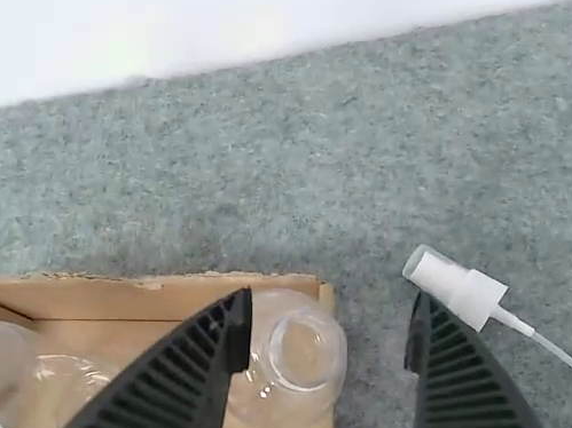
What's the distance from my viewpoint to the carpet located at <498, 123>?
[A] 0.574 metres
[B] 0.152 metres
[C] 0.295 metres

[C]

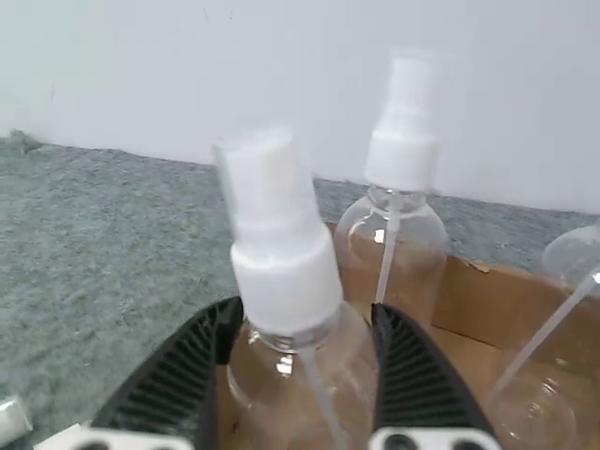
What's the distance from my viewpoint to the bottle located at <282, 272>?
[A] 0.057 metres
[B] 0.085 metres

[B]

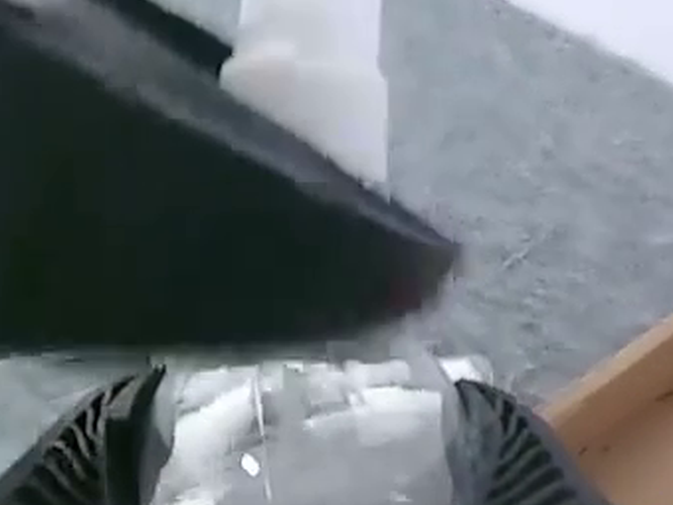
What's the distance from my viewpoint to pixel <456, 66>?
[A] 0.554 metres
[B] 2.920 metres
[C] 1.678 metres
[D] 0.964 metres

[A]

